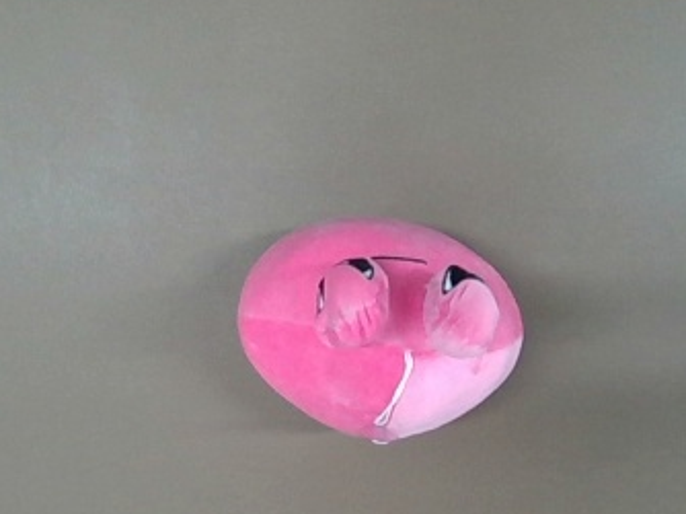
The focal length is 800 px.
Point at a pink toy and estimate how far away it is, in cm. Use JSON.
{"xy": [430, 354], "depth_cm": 48.1}
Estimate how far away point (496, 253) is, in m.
0.61
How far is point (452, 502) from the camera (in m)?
0.63
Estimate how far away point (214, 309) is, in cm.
61.3
